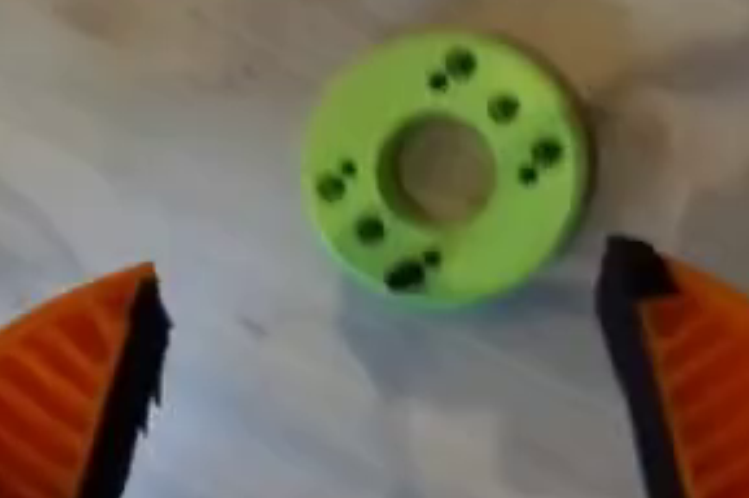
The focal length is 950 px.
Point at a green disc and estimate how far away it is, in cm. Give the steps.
Location: (460, 76)
Edges: (301, 168), (587, 168)
Size in pixels = 587 − 301 = 286 px
Physical size ≈ 9.1 cm
Distance = focal length × physical size / size in pixels = 950 × 9.1 / 286 = 30.2 cm
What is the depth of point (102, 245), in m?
0.358
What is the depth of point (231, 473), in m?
0.351
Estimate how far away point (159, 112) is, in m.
0.347
